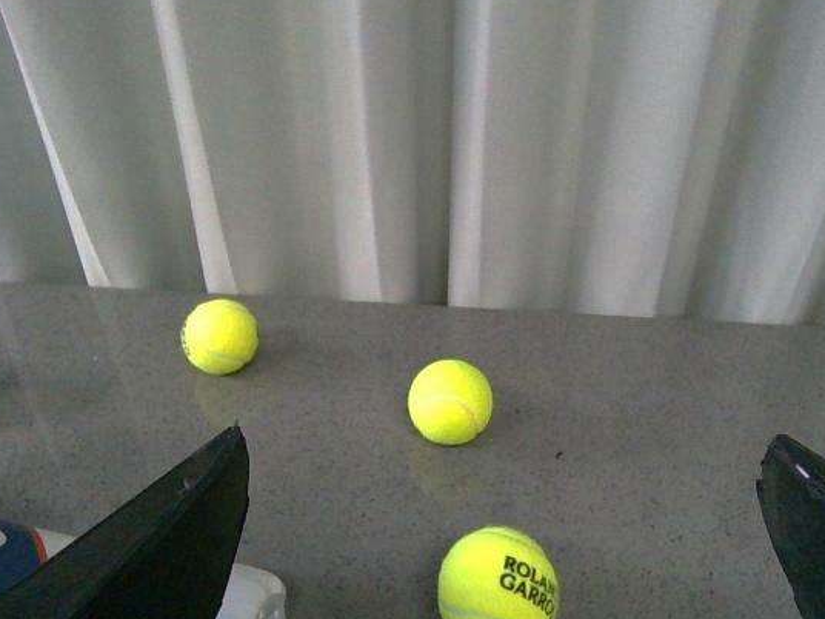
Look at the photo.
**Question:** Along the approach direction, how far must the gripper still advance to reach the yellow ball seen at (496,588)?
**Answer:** Still 5.1 inches.

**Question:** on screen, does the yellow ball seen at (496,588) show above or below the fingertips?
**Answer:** In the shot, the yellow ball seen at (496,588) is below the fingertips.

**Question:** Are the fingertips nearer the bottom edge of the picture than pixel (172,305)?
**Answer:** Yes.

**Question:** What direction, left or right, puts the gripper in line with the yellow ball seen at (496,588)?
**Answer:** It's right for the yellow ball seen at (496,588).

